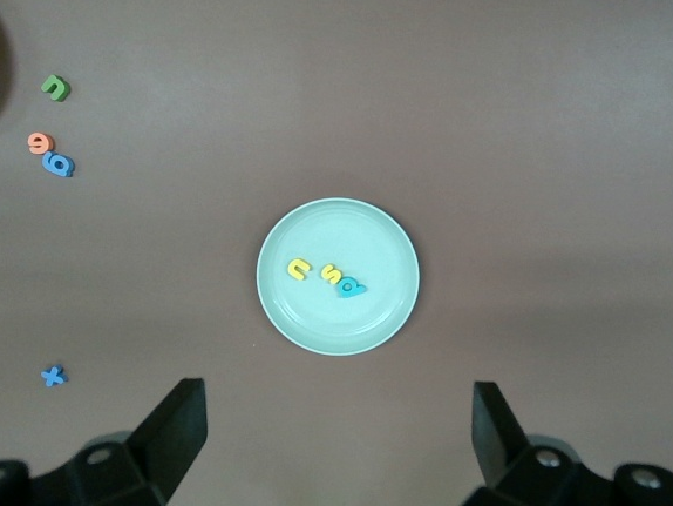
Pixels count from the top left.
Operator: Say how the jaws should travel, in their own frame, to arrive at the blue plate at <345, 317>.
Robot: left: 0.8 in, down: 4.2 in, forward: 16.1 in
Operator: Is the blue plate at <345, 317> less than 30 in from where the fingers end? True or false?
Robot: true
